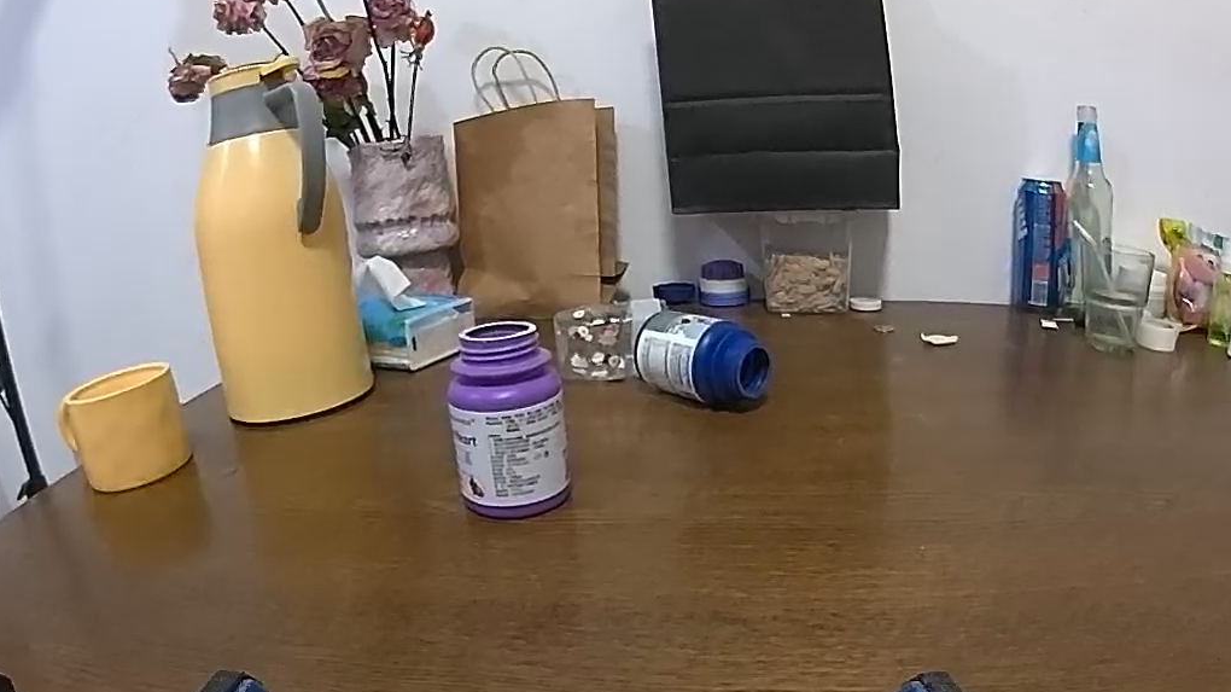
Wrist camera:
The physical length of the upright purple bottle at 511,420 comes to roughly 11 centimetres.
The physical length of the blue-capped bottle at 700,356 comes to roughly 10 centimetres.
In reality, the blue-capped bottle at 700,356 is 6 centimetres wide.
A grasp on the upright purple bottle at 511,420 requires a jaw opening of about 6 centimetres.
